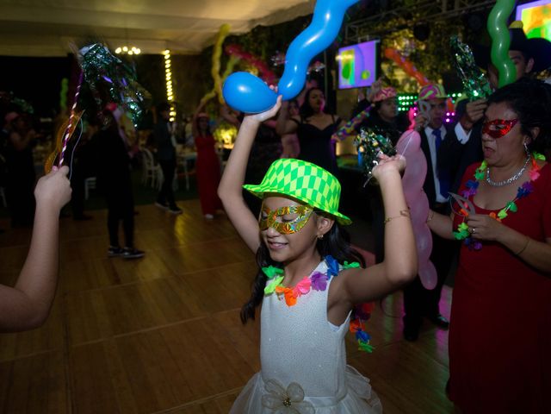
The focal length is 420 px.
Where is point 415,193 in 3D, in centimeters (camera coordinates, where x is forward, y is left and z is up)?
(186, -62, 6)

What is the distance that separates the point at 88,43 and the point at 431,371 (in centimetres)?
262

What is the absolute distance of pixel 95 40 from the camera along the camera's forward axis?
155 centimetres

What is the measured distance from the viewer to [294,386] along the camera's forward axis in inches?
54.4

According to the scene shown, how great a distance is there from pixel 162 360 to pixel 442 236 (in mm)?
2033

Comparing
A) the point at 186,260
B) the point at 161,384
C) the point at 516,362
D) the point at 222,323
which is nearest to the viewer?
the point at 516,362

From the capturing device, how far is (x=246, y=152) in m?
1.55

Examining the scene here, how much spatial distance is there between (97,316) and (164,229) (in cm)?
275

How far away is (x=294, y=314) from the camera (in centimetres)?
141

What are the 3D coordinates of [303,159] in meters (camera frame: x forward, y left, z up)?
(4.28, -0.29, 0.49)

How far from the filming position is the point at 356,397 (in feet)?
5.15

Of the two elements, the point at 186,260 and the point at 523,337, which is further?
the point at 186,260

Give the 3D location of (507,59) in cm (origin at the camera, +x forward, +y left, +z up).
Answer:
(199, -110, 70)

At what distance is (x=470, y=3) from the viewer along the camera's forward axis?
18.1 ft

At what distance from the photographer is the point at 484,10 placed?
5.09 metres

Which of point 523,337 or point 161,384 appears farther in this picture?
point 161,384

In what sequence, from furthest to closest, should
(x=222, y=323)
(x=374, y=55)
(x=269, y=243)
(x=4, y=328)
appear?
(x=374, y=55), (x=222, y=323), (x=269, y=243), (x=4, y=328)

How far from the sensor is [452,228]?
1.90 m

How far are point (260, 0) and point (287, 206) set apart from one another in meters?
6.32

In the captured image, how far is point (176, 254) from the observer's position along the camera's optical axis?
5109 mm

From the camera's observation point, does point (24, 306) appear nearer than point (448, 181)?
Yes

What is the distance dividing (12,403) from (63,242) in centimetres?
353

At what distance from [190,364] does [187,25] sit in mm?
7147
